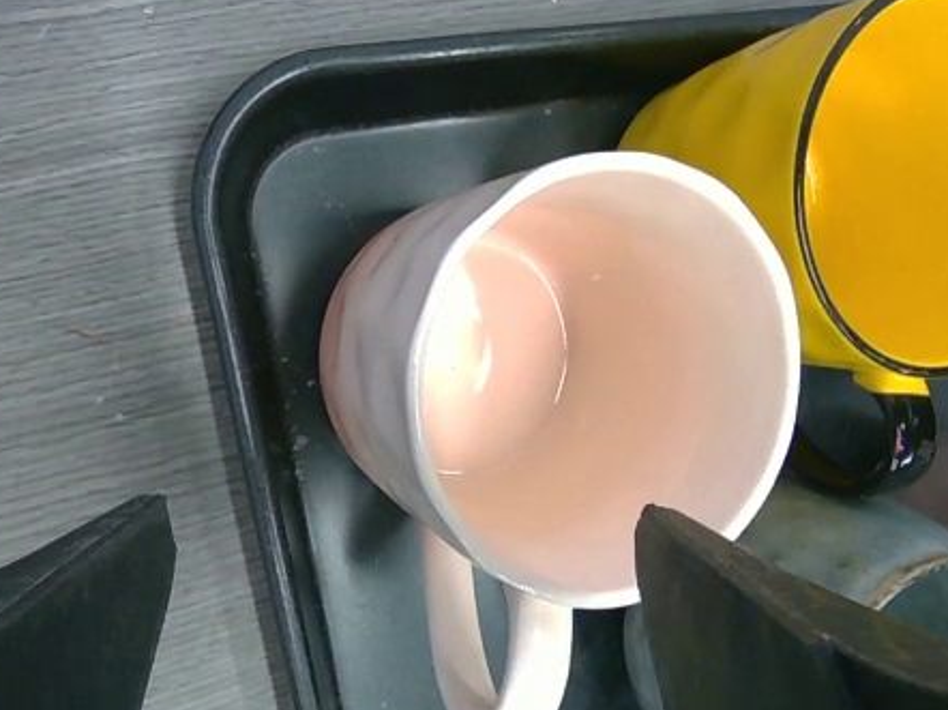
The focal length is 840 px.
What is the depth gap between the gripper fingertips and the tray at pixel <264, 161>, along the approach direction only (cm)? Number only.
10.7

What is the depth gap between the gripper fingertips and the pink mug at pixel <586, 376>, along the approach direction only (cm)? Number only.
7.7

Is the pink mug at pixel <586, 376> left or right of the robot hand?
right

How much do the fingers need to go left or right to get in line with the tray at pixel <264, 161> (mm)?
37 left

